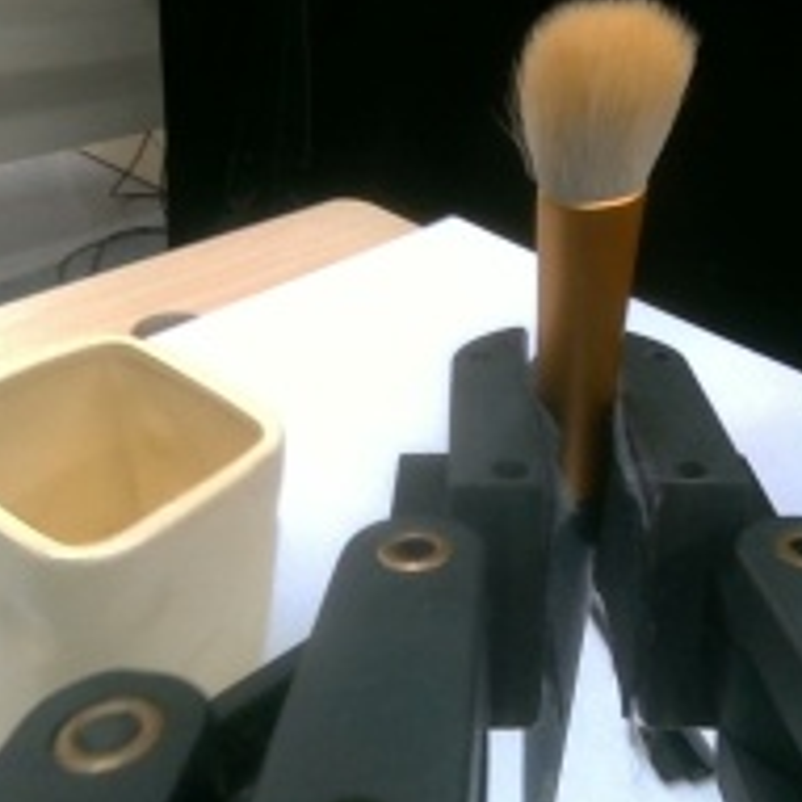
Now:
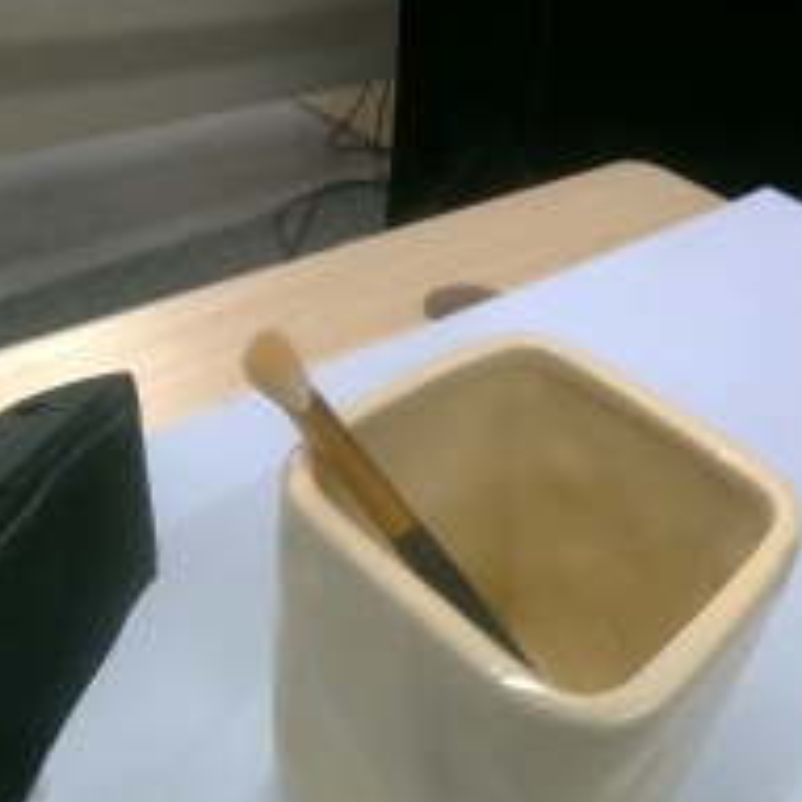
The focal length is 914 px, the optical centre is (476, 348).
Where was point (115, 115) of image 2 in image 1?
out of view
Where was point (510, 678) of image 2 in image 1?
[28, 540]
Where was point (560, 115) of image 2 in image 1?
[329, 156]
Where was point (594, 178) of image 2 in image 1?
[309, 215]
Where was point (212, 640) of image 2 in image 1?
out of view
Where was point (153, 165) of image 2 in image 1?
out of view
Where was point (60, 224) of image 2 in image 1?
out of view
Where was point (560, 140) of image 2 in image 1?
[331, 180]
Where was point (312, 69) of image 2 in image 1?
[84, 120]
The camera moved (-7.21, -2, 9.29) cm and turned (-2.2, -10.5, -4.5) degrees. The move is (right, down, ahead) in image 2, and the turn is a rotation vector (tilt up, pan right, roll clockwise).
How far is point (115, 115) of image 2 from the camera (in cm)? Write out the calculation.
Match in image 1: out of view, so can't triangulate
Depth ≈ 145.0 cm
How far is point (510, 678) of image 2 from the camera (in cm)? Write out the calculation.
Match in image 1: (28, 540)
Lens distortion: small
Without the rotation = (28, 540) rotated by (2.2, 10.5, 4.5) degrees = (212, 465)
Parallax in x = 212 - 510 = -298 px
Pixels from centre = 212 - 476 = -264 px
Depth = (focal length * move right - pixels from centre * move ahead) / parallax = (914 * (-7.21) - (-264) * 9.29) / (-298) = (-6589.94 - (-2452.56)) / (-298) = -4137.38 / (-298) = 13.9 cm
